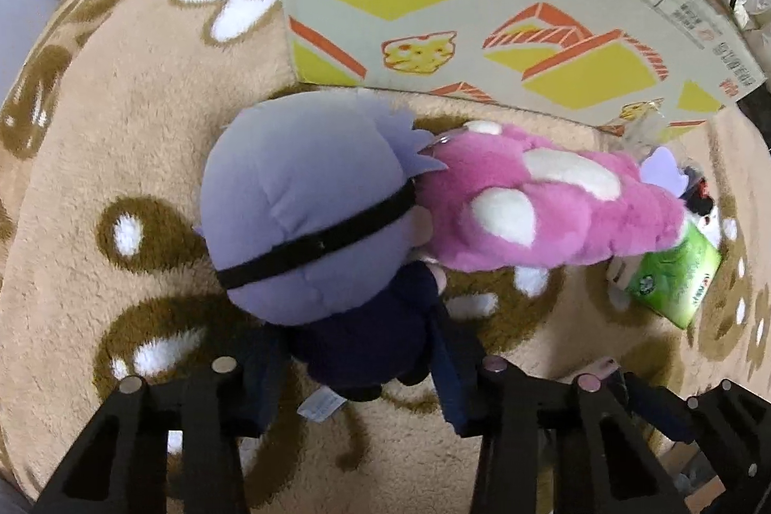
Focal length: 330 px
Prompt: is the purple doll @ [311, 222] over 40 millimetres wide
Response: Yes.

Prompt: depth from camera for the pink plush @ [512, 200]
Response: Around 8.2 centimetres.

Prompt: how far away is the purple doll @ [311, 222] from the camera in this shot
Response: 7.8 centimetres or so.

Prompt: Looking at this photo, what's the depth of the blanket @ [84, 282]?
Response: It's roughly 11.7 centimetres from the lens.

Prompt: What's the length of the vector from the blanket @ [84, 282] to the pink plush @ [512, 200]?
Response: The distance is about 18.3 centimetres.

